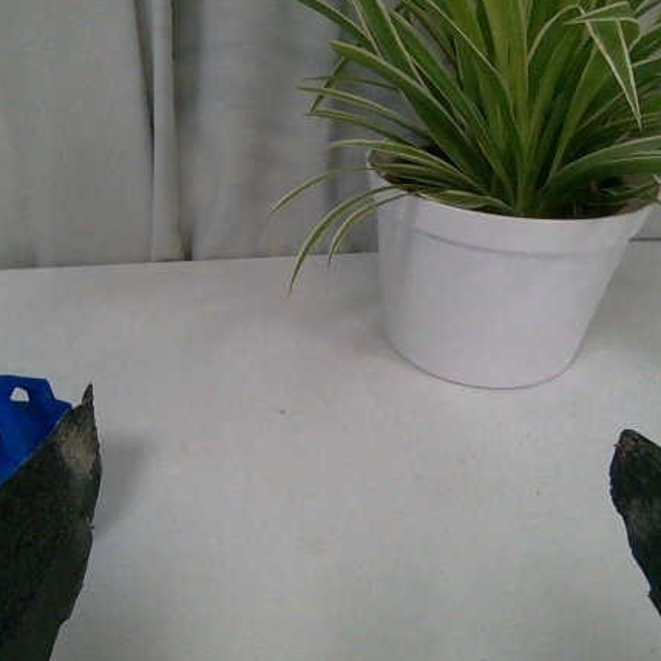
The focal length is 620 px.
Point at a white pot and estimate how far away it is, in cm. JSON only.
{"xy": [496, 283], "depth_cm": 35.8}
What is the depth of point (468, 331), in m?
0.389
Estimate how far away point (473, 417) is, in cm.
39.1
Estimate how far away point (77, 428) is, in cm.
9.2
